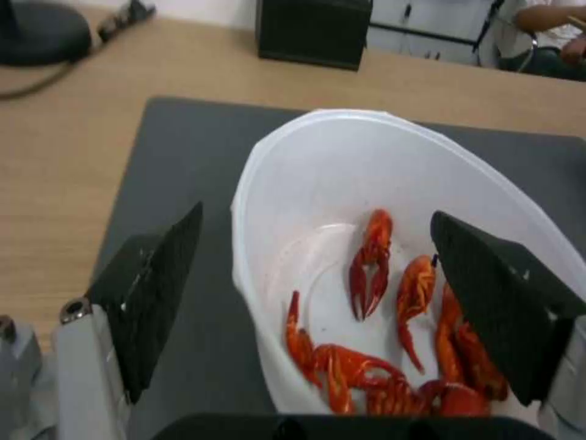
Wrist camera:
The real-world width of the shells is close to 33 mm.
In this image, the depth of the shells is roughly 278 mm.
